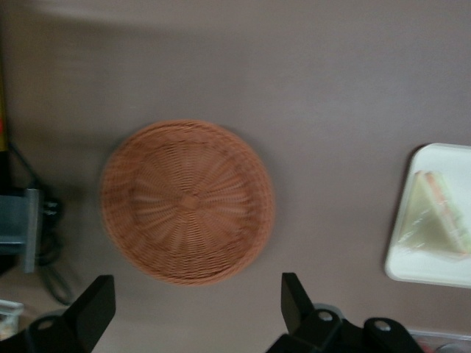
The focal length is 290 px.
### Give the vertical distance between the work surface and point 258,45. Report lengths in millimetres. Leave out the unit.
0

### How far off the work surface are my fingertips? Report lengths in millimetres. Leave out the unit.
361

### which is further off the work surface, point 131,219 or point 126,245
point 126,245

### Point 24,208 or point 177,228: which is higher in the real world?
point 24,208

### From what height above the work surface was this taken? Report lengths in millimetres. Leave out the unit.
507

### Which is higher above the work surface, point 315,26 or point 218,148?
point 218,148

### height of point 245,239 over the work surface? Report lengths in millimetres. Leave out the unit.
38

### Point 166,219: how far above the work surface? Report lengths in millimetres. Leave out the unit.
15

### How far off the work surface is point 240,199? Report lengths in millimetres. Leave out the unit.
16

